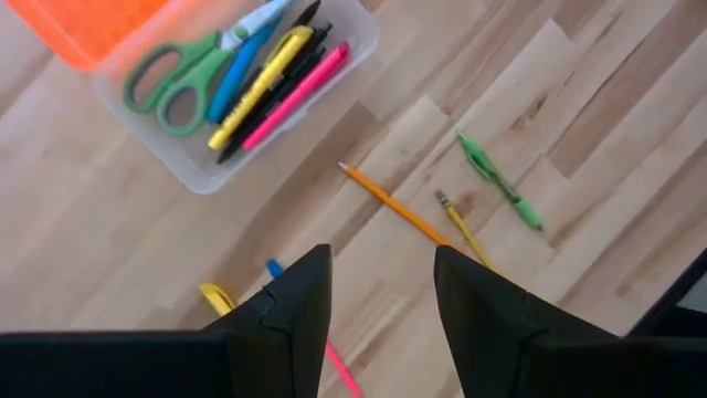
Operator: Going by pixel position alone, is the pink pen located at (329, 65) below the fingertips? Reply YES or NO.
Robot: NO
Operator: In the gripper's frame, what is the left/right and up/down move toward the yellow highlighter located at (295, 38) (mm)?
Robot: 64 mm to the left, 84 mm up
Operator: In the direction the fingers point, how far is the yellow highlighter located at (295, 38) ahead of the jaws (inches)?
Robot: 9.6 in
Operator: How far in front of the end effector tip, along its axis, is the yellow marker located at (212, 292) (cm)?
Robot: 19.4 cm
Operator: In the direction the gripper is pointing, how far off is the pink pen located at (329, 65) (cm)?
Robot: 24.9 cm
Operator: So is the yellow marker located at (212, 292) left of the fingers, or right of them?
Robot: Left
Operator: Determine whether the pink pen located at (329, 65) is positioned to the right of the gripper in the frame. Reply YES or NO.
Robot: NO
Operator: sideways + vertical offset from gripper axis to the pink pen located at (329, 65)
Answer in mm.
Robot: 35 mm to the left, 61 mm up
